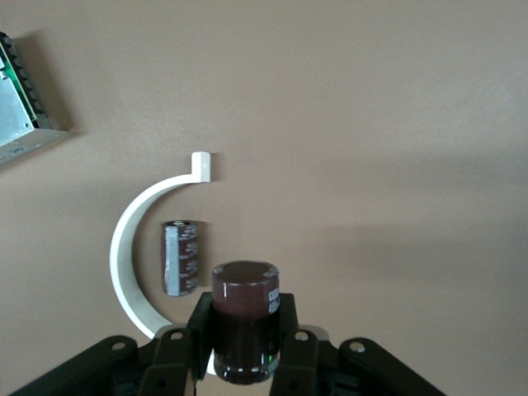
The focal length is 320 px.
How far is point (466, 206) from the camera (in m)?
0.27
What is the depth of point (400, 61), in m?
0.25
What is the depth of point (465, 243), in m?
0.27
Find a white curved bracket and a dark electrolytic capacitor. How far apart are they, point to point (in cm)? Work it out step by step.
White curved bracket: pixel (136, 305), depth ≈ 29.4 cm
Dark electrolytic capacitor: pixel (180, 274), depth ≈ 27.2 cm
Gap across the image ≈ 5.8 cm
Depth gap = 29.4 − 27.2 = 2.2 cm
Distance = √(gap across the image² + depth gap²) = √(5.8² + 2.2²) = 6.2 cm
